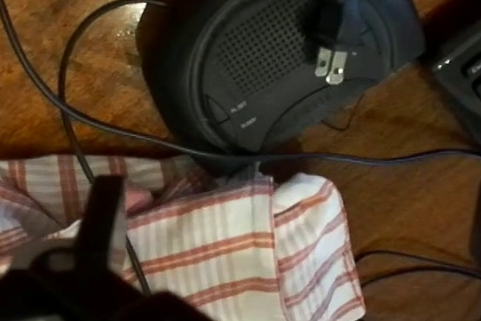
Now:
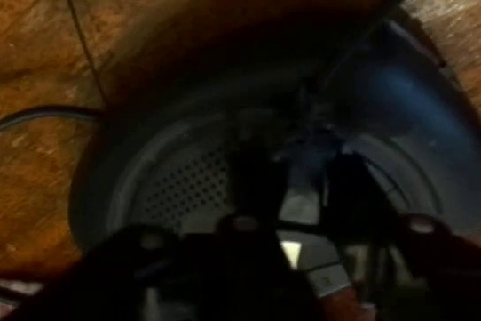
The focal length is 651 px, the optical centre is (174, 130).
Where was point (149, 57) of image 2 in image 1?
out of view
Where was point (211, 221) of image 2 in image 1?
[260, 58]
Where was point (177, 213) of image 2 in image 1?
[238, 55]
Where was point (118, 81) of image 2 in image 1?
out of view
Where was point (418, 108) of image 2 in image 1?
out of view
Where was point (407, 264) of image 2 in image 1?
on the gripper
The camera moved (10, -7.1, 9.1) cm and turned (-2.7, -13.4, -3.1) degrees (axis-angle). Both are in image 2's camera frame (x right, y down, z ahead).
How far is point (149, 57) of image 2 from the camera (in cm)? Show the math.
In image 1: out of view, so can't triangulate
Depth ≈ 22.4 cm
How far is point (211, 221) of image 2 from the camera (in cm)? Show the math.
In image 1: (260, 58)
Lens distortion: small
With the camera's turn undone = (260, 58) rotated by (2.7, 13.4, 3.1) degrees = (429, 31)
Parallax in x = 429 - 211 = 218 px
Pixels from centre = 429 - 174 = 255 px
Depth = (focal length × move right - pixels from centre × move ahead) / parallax = (651 × 10 - 255 × 9.1) / 218 = (6510 - 2320.5) / 218 = 4189.5 / 218 = 19.2 cm
